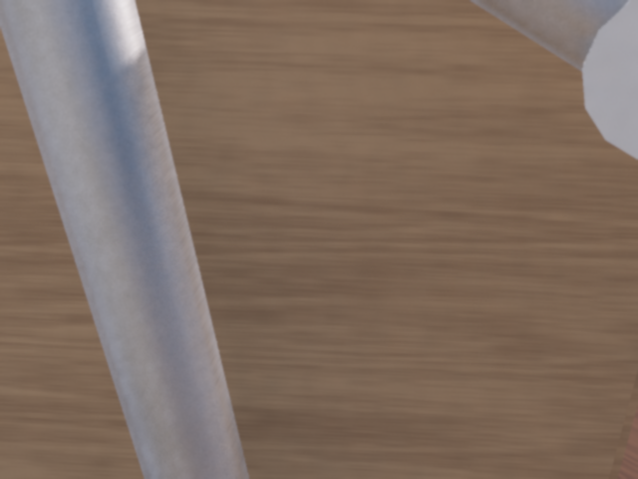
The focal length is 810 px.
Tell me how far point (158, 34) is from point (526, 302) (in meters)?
0.246

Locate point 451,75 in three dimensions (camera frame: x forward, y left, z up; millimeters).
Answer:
(393, -64, 80)

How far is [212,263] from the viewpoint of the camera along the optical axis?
45.6 centimetres

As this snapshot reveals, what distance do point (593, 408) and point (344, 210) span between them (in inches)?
7.98

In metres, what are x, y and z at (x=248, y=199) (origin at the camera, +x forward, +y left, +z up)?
(0.434, 0.038, 0.022)

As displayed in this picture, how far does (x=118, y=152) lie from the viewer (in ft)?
1.001

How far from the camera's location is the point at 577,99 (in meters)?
0.395

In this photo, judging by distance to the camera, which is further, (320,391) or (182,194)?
(320,391)

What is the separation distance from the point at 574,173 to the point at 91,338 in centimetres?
29.4

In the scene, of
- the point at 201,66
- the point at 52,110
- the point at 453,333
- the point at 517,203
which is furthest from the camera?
the point at 453,333

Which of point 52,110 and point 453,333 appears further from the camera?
point 453,333

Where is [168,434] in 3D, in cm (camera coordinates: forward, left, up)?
(36.5, 6.8, -8.8)

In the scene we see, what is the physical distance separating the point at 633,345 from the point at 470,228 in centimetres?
12.5

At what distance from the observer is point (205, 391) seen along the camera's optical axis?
0.365m

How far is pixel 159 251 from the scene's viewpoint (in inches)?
12.89

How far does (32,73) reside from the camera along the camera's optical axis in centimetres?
29.2

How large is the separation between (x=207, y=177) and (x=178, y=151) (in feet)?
0.067

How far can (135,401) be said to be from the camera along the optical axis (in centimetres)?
36.0

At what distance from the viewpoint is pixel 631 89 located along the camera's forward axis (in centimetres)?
28.7

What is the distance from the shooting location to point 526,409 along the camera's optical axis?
496 mm

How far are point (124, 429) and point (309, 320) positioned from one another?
0.499 ft

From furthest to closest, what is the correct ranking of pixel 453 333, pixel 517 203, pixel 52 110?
pixel 453 333
pixel 517 203
pixel 52 110
